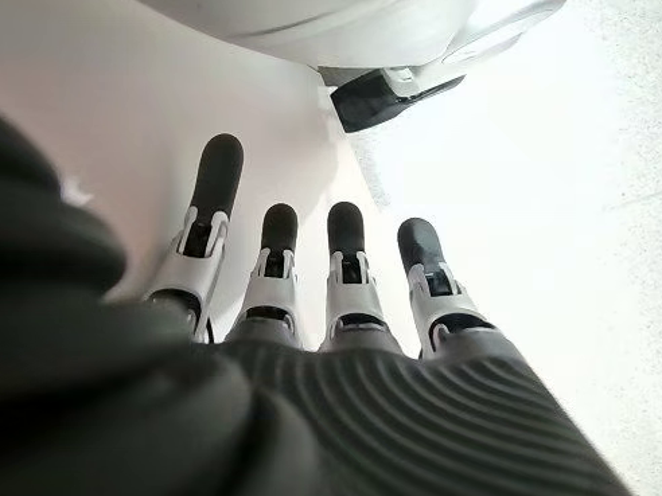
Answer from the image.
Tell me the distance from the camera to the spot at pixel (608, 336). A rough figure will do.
It's 58 centimeters away.
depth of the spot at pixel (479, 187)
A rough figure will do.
Approximately 57 centimeters.
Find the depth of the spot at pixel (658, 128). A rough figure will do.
51 centimeters or so.
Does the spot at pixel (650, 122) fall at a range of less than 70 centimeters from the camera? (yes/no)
Yes.
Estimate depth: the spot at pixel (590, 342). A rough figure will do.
About 58 centimeters.
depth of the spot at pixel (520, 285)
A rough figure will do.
58 centimeters from the camera.
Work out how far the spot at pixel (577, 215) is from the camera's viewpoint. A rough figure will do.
Close to 55 centimeters.
